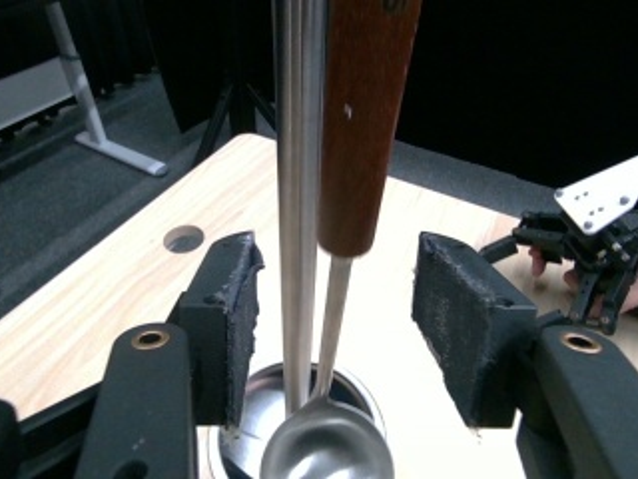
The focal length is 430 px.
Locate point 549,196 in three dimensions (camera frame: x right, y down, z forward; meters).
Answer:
(0.814, -0.152, 1.568)

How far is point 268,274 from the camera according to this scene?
0.492 metres

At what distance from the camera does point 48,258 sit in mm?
1399

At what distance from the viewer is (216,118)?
159.5cm

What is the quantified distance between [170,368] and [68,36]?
6.208 ft

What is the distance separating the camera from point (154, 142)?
75.90 inches

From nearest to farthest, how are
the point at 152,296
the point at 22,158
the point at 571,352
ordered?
the point at 571,352, the point at 152,296, the point at 22,158

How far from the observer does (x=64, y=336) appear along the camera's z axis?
42.1cm

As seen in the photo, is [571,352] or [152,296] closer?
[571,352]

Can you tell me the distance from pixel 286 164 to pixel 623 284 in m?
0.357

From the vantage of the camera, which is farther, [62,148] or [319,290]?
[62,148]

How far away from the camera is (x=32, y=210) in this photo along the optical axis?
156.5cm

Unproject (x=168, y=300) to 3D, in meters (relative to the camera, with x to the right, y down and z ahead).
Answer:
(-0.163, 0.065, 0.458)

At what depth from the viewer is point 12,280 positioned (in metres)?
1.329

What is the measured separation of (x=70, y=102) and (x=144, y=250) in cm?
201.0

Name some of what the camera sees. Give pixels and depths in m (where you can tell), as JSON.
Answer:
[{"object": "brown wooden handle", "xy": [365, 120]}, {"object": "steel bowl", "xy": [262, 414], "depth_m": 0.371}]

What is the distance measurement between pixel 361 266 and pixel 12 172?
5.963 ft

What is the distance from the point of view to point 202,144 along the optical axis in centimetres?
161.1
